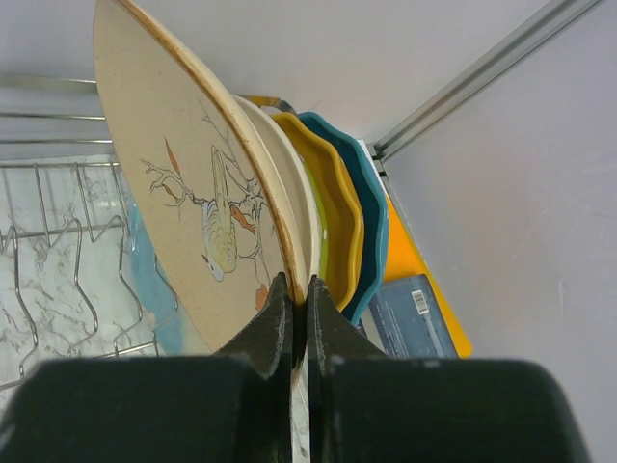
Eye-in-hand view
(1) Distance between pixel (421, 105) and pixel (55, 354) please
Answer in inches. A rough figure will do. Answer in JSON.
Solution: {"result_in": 21}
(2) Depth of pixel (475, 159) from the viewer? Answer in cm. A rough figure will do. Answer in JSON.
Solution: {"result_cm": 53}
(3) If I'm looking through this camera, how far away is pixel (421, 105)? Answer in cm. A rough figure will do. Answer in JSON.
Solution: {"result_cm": 56}
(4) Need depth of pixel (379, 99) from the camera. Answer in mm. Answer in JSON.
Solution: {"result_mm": 494}
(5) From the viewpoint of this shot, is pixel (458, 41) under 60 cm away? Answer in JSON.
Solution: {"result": true}
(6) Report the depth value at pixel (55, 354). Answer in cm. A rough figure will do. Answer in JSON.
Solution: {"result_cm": 30}
